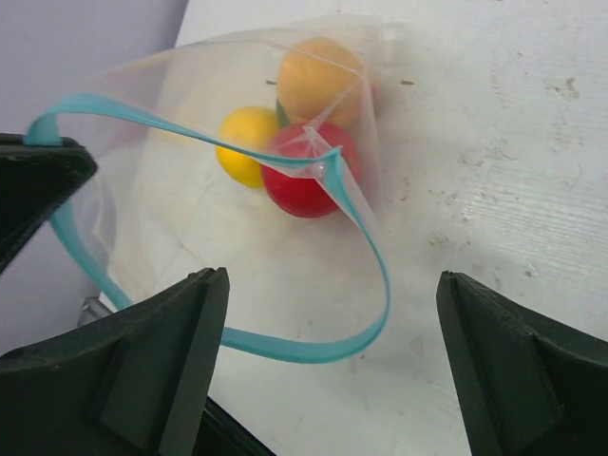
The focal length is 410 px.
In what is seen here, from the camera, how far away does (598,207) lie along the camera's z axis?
239 mm

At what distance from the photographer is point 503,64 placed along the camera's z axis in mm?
292

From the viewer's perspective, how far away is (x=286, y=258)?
399 mm

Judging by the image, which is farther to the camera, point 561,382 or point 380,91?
point 380,91

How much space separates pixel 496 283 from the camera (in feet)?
0.892

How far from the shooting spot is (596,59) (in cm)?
25.3

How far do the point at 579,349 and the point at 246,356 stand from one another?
0.367m

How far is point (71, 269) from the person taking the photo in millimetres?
613

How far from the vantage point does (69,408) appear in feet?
0.217

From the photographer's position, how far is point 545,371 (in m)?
0.071

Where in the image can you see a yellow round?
(247,142)

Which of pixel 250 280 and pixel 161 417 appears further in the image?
pixel 250 280

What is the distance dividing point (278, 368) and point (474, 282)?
29.0 cm

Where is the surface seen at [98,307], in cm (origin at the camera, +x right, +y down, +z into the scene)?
(-29.3, 11.4, 61.5)

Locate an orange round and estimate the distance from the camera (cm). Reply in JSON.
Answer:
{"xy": [320, 81], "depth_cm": 34.2}

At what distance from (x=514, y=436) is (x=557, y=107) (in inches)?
9.98

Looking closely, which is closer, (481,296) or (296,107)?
(481,296)

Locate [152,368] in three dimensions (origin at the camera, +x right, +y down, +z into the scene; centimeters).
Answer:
(-3.3, 3.1, 9.4)

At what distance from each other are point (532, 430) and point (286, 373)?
0.318m

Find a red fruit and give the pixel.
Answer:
(306, 180)
